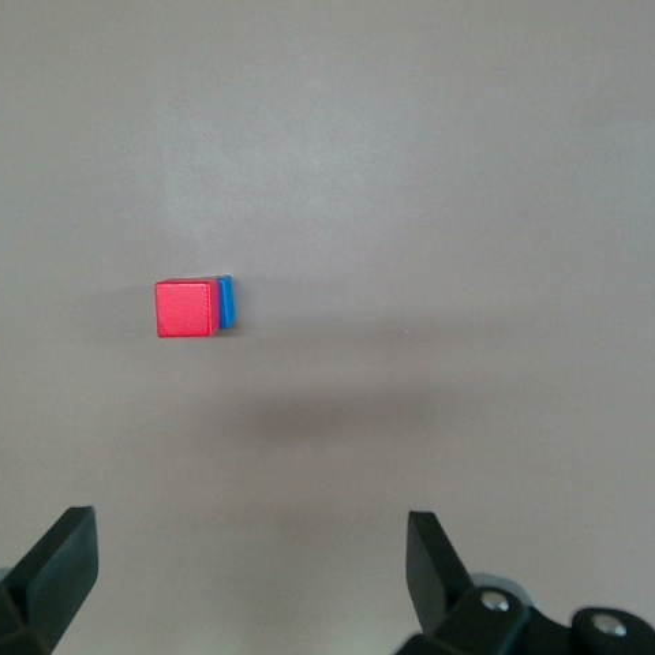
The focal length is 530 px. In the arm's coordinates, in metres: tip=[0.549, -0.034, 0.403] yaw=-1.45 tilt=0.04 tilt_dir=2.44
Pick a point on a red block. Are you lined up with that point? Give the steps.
Red block: at (186, 303)
Where the gripper would land: (288, 331)
Offset right in the image: about -0.088 m
Offset up in the image: about 0.040 m
Image right, in the arm's axes = (cos(yaw), sin(yaw)) = (cos(-1.45), sin(-1.45)) = (0.121, -0.993)
Image up, in the arm's axes = (-sin(yaw), cos(yaw)) = (0.993, 0.121)
Move = offset right * image right + offset up * image up = -0.088 * (0.121, -0.993) + 0.040 * (0.993, 0.121) = (0.029, 0.092) m
Target = tip + move = (0.549, -0.034) + (0.029, 0.092) = (0.578, 0.058) m
Length of the move = sqrt(0.029^2 + 0.092^2) = 0.096 m
Lined up (within 0.02 m)? 0.096 >= 0.02, so no
